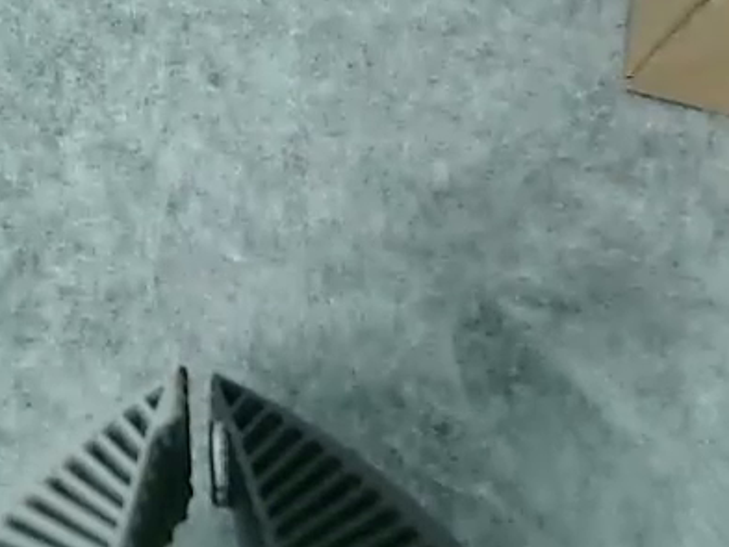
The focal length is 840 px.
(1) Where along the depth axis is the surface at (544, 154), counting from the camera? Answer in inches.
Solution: ~7.4 in
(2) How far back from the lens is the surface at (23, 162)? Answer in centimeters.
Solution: ~16.9 cm
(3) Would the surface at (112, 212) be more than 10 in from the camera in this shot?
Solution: No
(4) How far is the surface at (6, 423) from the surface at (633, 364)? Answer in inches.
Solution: ~4.8 in
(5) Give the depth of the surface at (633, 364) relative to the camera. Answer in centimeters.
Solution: ~17.2 cm
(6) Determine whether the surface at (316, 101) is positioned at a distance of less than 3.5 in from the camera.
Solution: No
